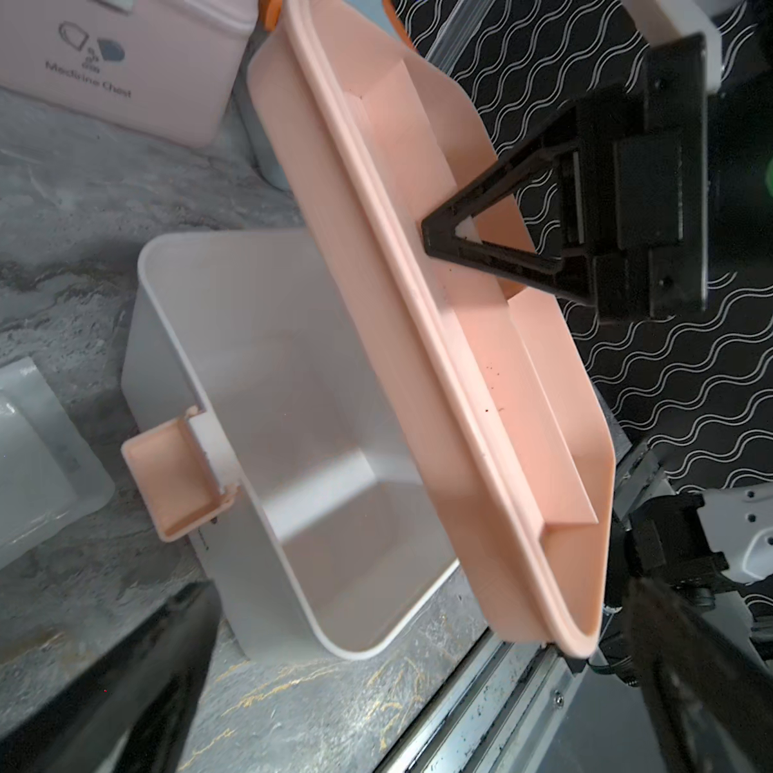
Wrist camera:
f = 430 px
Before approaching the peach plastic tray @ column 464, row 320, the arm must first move 20 millimeters to the right and 7 millimeters up.
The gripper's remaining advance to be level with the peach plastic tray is 147 millimeters.
